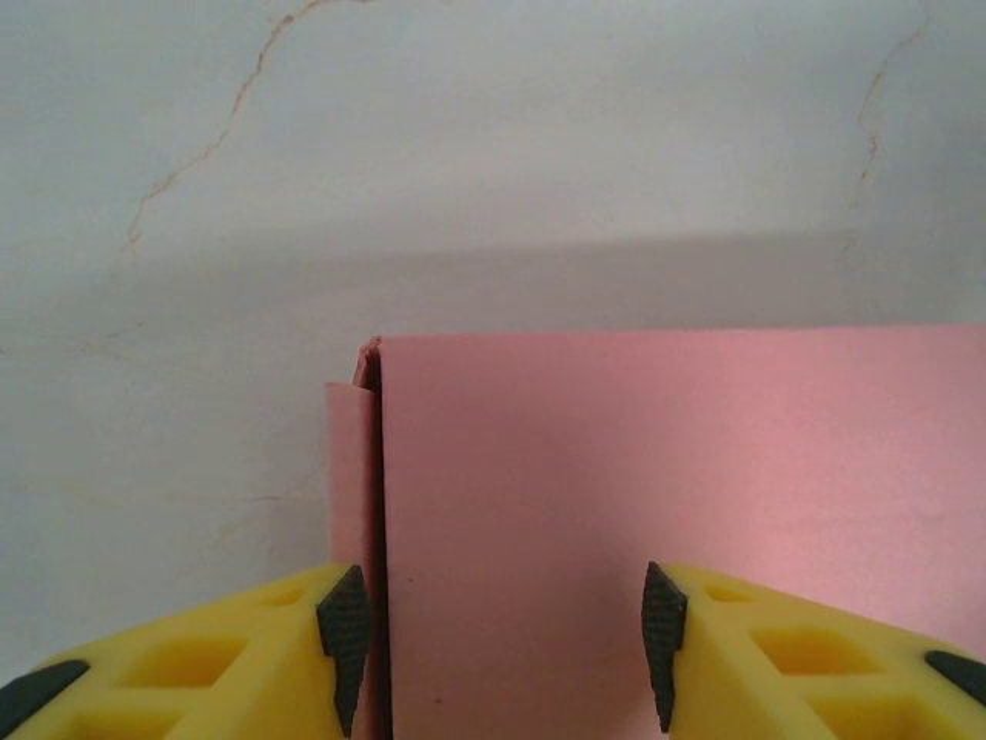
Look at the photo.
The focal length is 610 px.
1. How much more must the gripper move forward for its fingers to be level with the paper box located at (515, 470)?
0.6 in
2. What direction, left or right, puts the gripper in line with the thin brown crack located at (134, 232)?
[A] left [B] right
A
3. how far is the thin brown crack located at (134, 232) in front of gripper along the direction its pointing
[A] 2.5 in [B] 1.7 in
A
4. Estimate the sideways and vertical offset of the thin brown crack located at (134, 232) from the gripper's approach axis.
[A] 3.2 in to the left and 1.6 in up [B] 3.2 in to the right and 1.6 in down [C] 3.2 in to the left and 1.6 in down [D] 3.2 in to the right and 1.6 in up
A
